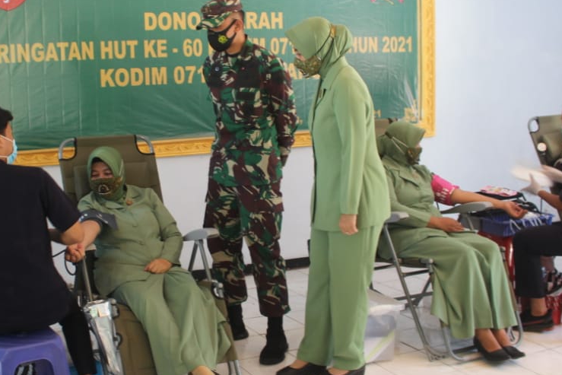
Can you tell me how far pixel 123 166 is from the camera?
3.62m

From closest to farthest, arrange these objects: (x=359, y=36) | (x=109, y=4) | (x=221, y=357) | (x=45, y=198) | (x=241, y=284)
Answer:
(x=45, y=198) → (x=221, y=357) → (x=241, y=284) → (x=109, y=4) → (x=359, y=36)

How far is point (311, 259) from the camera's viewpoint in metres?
3.58

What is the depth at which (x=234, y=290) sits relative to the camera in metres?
3.94

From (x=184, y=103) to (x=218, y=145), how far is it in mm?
1219

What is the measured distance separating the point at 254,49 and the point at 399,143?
91cm

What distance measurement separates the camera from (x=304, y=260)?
556 cm

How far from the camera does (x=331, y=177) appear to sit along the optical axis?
3342mm

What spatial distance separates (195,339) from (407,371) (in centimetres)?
111

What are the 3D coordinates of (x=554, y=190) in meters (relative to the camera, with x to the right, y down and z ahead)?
(1.59, 0.01, 4.83)

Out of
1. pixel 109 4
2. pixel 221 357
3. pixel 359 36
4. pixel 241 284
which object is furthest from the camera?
pixel 359 36

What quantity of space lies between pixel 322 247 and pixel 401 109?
2484 millimetres

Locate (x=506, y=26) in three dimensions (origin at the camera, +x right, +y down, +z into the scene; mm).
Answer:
(1691, -1217, 6146)

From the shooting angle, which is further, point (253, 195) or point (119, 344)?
point (253, 195)

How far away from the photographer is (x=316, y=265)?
11.6 ft

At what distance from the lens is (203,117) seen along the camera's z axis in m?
5.04

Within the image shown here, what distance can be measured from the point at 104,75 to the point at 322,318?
2100 millimetres

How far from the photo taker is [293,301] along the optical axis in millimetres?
4792

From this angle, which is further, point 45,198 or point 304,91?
point 304,91

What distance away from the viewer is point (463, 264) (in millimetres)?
3726

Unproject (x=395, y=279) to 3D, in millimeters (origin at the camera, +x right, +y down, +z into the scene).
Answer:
(734, 592, 5251)

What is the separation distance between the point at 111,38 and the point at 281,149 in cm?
152

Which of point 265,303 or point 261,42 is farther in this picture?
point 261,42
